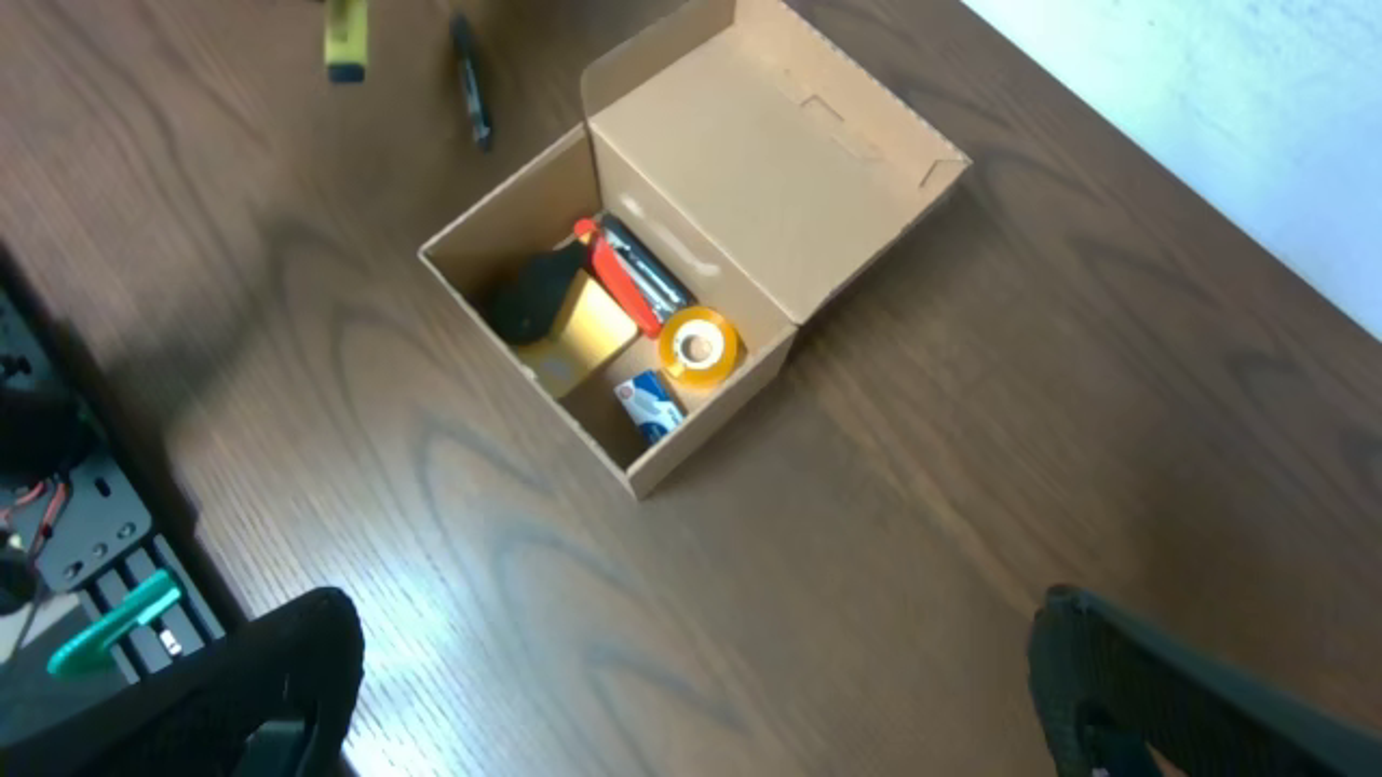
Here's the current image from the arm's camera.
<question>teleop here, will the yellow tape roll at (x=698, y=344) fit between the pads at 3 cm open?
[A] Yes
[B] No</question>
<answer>[B] No</answer>
